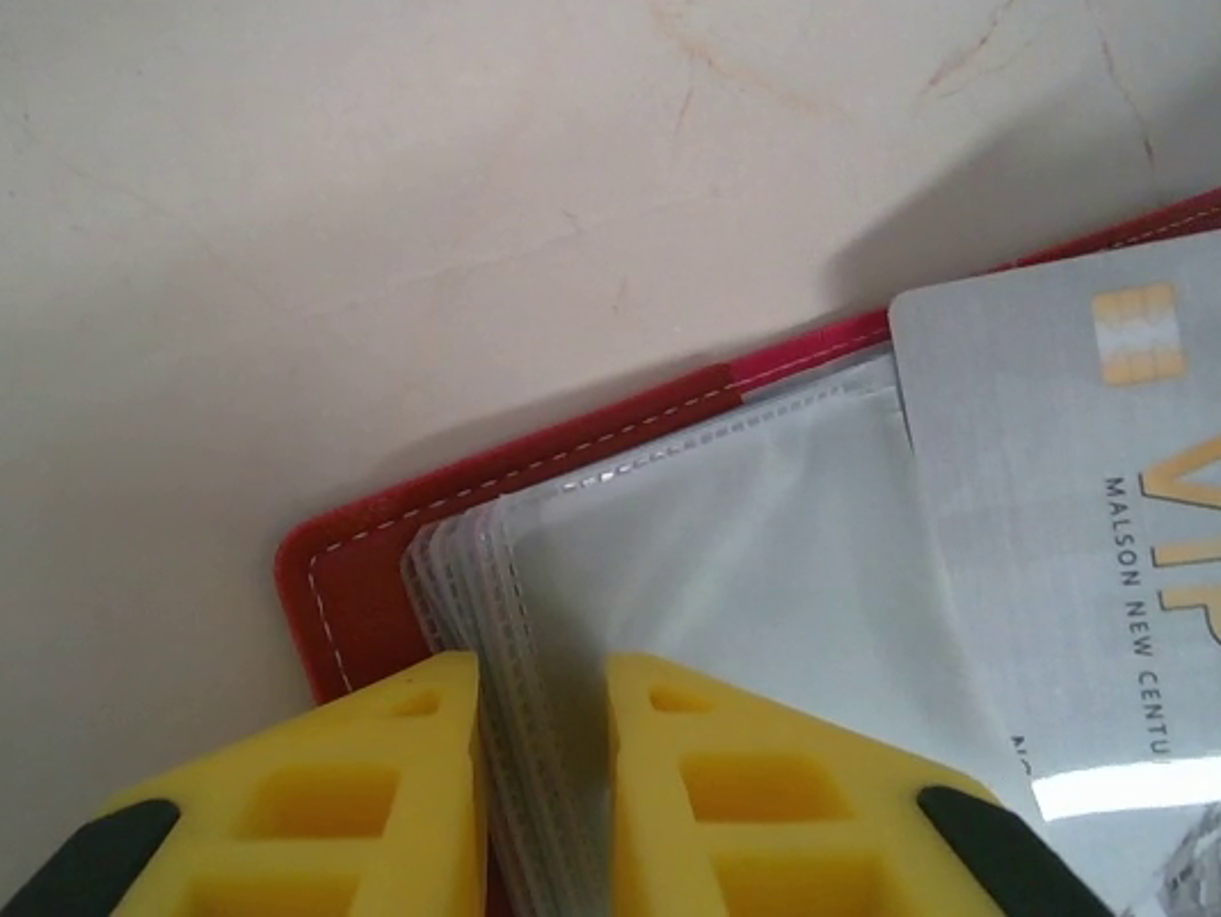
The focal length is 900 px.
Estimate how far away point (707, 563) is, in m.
0.102
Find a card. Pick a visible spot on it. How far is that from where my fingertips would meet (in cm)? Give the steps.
Where the fingertips would meet: pixel (546, 701), depth ≈ 9.4 cm
Card: pixel (1080, 552), depth ≈ 10.3 cm
Forward = object depth - fingertip depth = 10.3 - 9.4 = 0.9 cm
Right of the fingertips ≈ 6.2 cm
Down from the fingertips ≈ -1.3 cm
Total distance = sqrt(forward^2 + right^2 + down^2) = sqrt(0.9^2 + 6.2^2 + (-1.3)^2) = 6.4 cm
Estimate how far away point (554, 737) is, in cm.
9.4
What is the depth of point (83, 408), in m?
0.086
